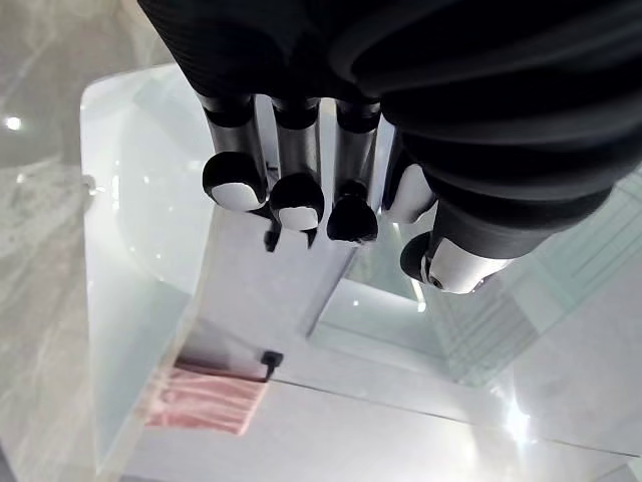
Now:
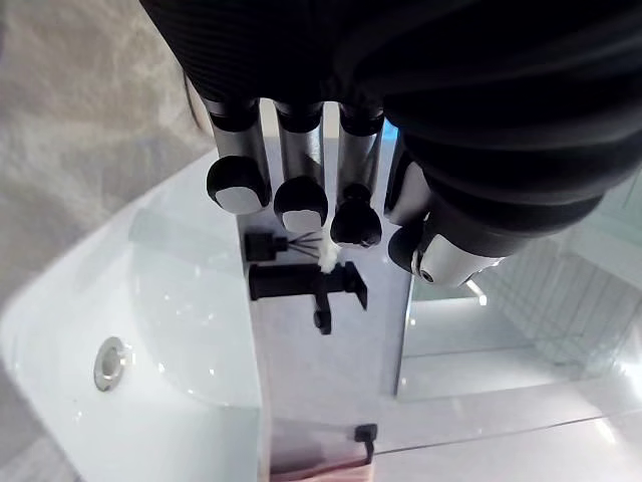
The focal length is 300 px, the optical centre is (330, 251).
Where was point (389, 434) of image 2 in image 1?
[291, 367]
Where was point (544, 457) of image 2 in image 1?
[407, 435]
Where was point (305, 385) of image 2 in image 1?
[236, 298]
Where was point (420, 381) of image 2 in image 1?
[333, 333]
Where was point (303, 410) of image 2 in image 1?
[227, 319]
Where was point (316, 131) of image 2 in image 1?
on the gripper
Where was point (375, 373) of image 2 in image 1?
[298, 312]
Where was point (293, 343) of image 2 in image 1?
[239, 259]
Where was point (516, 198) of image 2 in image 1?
on the gripper
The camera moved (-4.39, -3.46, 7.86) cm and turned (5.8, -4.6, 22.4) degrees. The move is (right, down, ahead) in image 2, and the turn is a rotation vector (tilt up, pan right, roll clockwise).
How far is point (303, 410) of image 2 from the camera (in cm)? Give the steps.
Match in image 1: (227, 319)
Lens distortion: small
With the camera's turn undone = (227, 319) rotated by (-5.8, 4.6, -22.4) degrees = (289, 380)
Disparity in y = 380 - 410 = -30 px
Pixels from centre = 380 - 251 = 129 px
Depth = (focal length * move down - pixels from centre * move ahead) / disparity = (300 * (-3.46) - 129 * 7.86) / (-30) = (-1038 - 1013.94) / (-30) = -2051.94 / (-30) = 68.4 cm
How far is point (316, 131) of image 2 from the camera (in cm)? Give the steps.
Match in image 1: it moves with the camera, so can't triangulate
Depth by eye ≈ 10.3 cm
